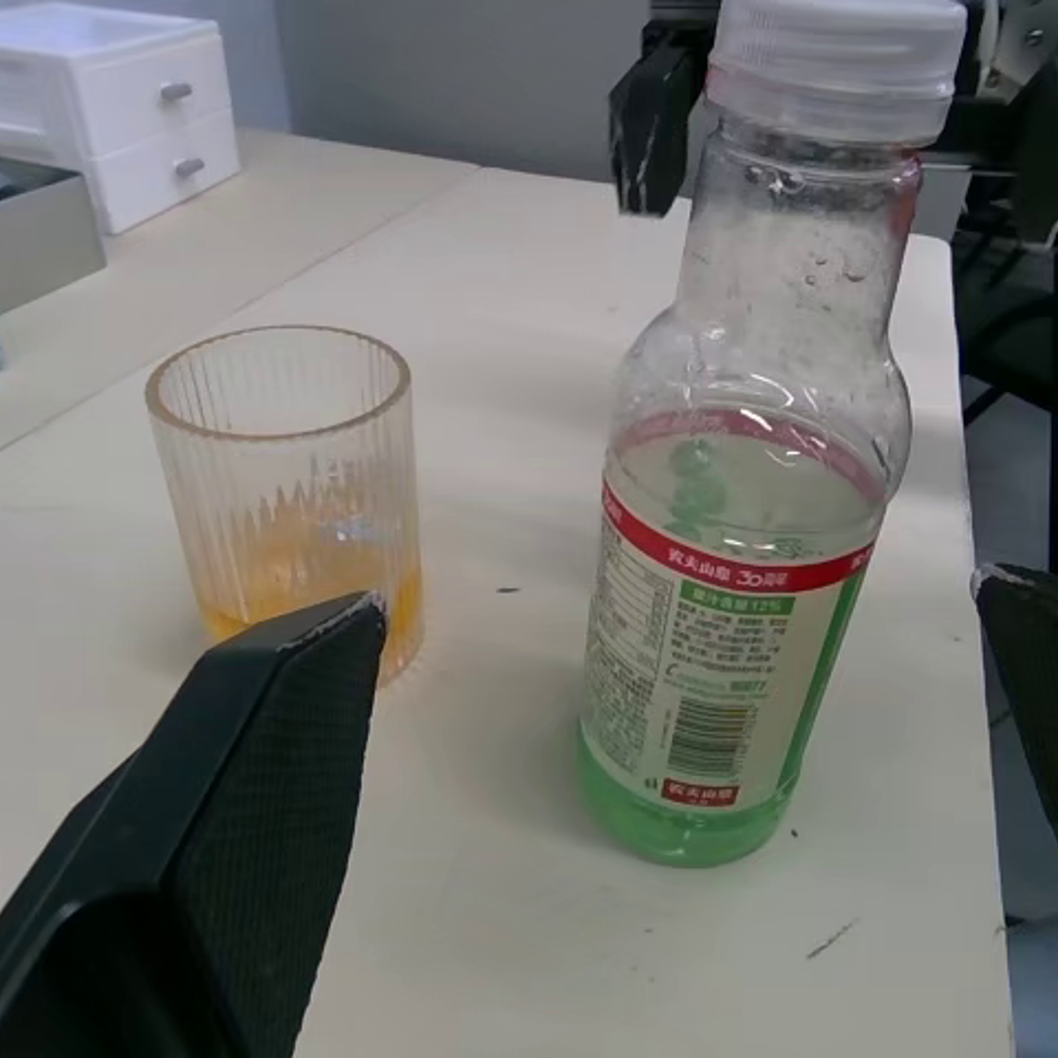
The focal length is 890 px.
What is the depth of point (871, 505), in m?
0.182
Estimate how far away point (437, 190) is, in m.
0.669
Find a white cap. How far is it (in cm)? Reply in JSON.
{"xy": [854, 71], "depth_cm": 14.0}
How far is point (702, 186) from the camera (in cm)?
16.5
